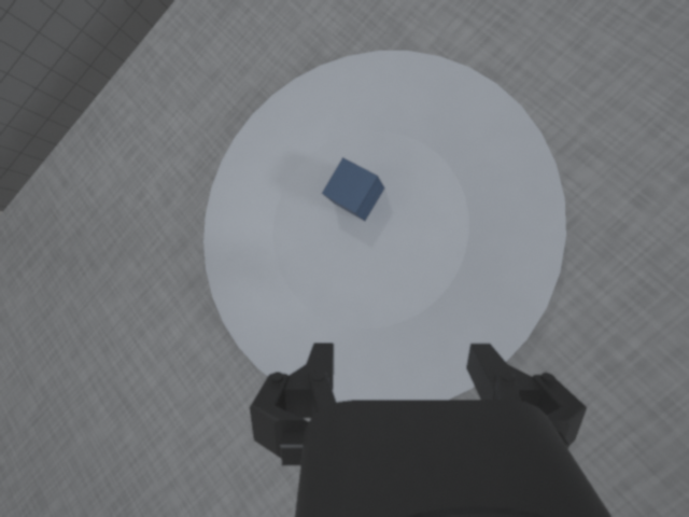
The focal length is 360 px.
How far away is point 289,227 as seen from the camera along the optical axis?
0.260 m

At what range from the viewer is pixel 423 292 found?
228 millimetres

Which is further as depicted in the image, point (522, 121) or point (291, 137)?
point (291, 137)

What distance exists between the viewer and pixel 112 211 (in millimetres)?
314

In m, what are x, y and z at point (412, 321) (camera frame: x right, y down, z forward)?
(0.043, 0.040, 0.227)

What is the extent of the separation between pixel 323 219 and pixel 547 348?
0.161 m

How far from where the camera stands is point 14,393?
32.3cm

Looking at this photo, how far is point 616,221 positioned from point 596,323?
0.060 m

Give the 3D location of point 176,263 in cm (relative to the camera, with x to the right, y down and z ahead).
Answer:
(-13.6, 0.4, 28.9)

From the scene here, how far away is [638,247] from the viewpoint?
0.202 m

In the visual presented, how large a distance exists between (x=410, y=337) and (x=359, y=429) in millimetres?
137

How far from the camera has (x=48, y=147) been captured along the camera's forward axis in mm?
567

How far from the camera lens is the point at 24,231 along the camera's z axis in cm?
34.2

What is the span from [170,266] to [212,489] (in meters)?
0.169

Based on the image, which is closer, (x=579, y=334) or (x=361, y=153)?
(x=579, y=334)

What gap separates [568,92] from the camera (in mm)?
221

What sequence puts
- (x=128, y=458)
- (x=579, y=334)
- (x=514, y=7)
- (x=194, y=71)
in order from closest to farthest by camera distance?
(x=579, y=334) < (x=514, y=7) < (x=128, y=458) < (x=194, y=71)
